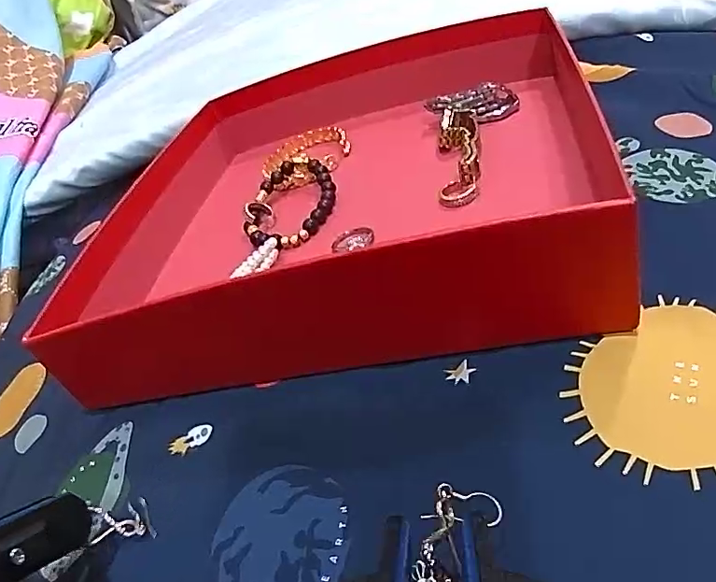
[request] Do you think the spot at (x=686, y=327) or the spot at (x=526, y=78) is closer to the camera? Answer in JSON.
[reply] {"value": "spot at (x=686, y=327)"}
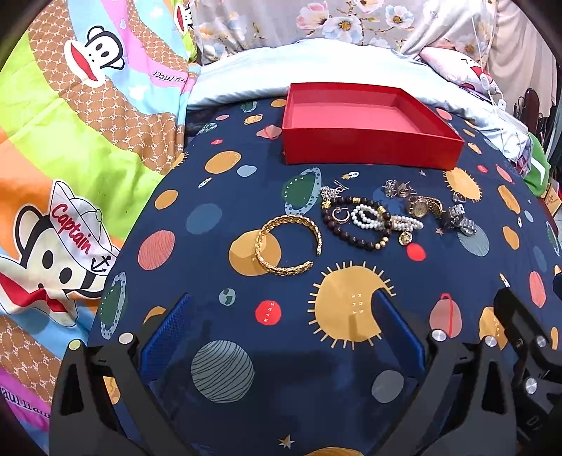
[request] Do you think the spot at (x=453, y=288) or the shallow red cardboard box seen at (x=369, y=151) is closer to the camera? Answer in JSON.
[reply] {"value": "spot at (x=453, y=288)"}
